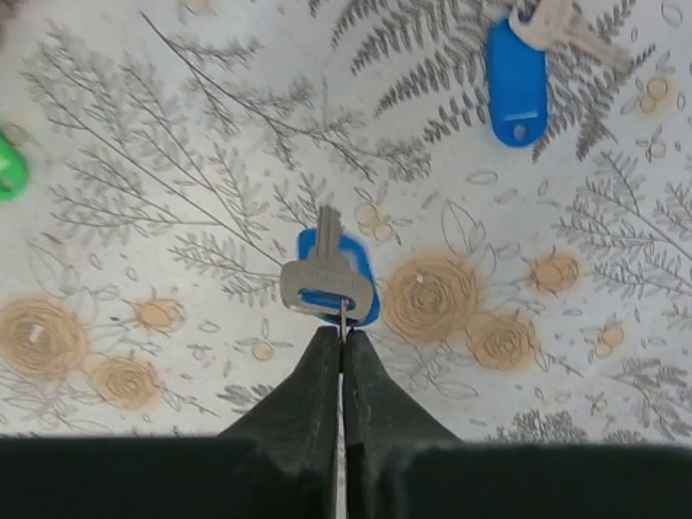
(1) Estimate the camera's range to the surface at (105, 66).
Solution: The distance from the camera to the surface at (105, 66) is 21.1 cm.
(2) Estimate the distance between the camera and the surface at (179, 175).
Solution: The photo places the surface at (179, 175) at a depth of 22.5 cm.
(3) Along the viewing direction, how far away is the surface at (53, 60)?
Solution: From the lens, the surface at (53, 60) is about 20.9 cm away.
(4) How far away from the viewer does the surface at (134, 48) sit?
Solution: Along the camera's viewing axis, the surface at (134, 48) is 20.9 cm out.
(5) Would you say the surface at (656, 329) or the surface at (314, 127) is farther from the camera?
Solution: In this photo, of the surface at (656, 329) and the surface at (314, 127), the more distant one is the surface at (656, 329).
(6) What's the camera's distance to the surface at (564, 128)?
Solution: From the viewpoint of this photo, the surface at (564, 128) is 22.7 cm away.
